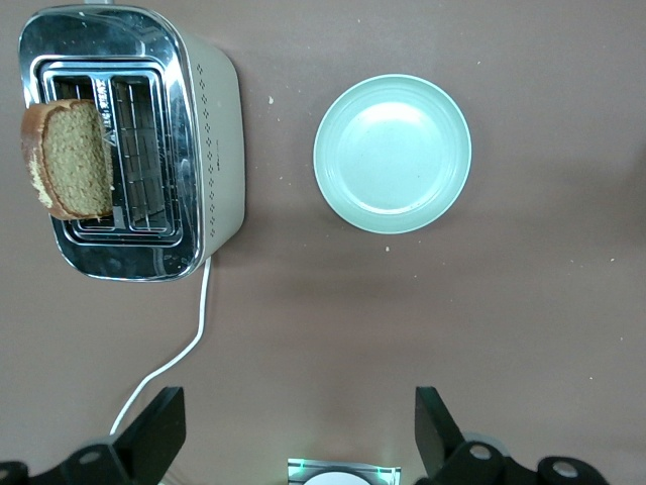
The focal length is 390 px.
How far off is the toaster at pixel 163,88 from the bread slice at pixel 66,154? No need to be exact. approx. 4 inches
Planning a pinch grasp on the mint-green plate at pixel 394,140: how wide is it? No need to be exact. approx. 8 inches
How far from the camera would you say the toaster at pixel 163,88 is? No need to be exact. approx. 13 inches
